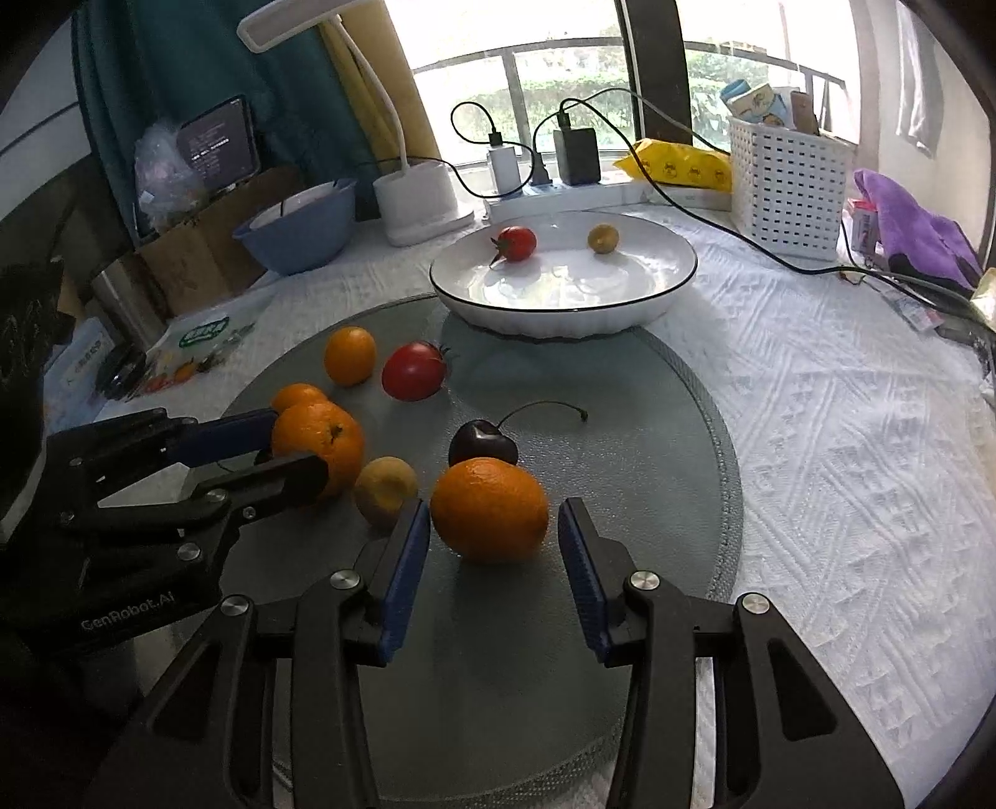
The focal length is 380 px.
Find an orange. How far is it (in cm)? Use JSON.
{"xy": [489, 506], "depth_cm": 10.7}
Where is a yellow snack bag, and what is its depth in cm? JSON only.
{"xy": [676, 164], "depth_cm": 31.6}
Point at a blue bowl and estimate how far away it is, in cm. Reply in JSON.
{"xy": [302, 239], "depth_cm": 35.5}
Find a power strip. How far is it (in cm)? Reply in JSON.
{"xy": [617, 189], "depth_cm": 35.6}
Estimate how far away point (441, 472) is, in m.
0.166
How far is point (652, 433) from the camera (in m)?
0.156
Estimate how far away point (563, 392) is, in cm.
18.5
